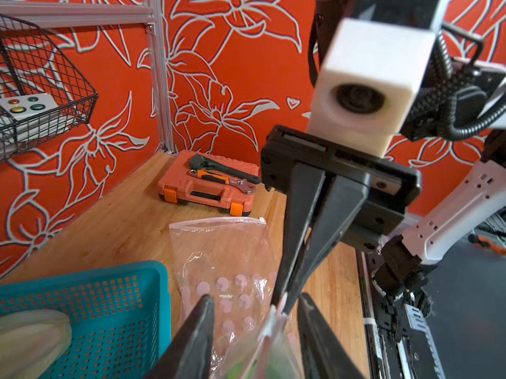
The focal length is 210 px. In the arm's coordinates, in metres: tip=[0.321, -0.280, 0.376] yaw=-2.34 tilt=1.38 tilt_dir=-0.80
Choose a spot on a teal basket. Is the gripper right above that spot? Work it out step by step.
Teal basket: pixel (115, 302)
Spot straight below the gripper: below the image
Error right in the image ≈ -0.205 m
Error up in the image ≈ 0.128 m
Image right, in the arm's axes = (cos(yaw), sin(yaw)) = (cos(-2.34), sin(-2.34)) = (-0.696, -0.718)
Image up, in the arm's axes = (-sin(yaw), cos(yaw)) = (0.718, -0.696)
Move = error right × image right + error up × image up = -0.205 × (-0.696, -0.718) + 0.128 × (0.718, -0.696) = (0.235, 0.058) m
New position = tip + move = (0.321, -0.280) + (0.235, 0.058) = (0.556, -0.222) m
Length of the move = √(0.235² + 0.058²) = 0.242 m
Lined up (within 0.02 m)? 0.242 ≥ 0.02, so no
